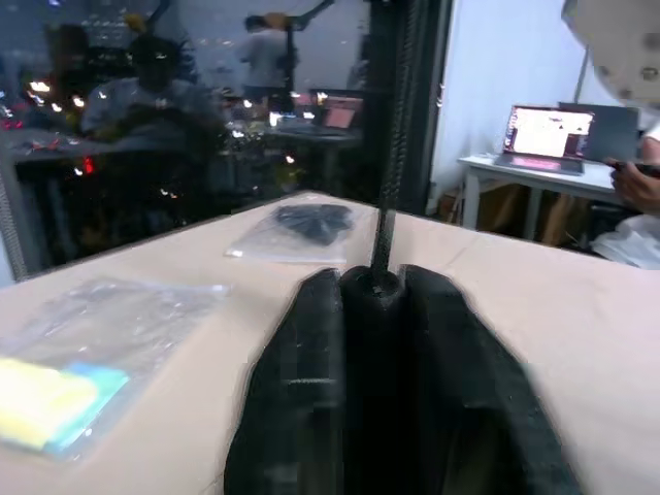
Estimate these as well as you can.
Relative to the point at x=58, y=314, the point at x=630, y=248 is further back by 536 millimetres.
Comparing the point at x=373, y=350 with the point at x=237, y=260, the nearer to the camera is the point at x=373, y=350.
For the point at x=61, y=140 versus the point at x=65, y=396, closer to the camera is the point at x=65, y=396.
The distance from the camera to the point at x=95, y=401 is 310 millimetres.
The estimated distance from the point at x=95, y=401 to the point at x=237, y=260 is 292 millimetres.
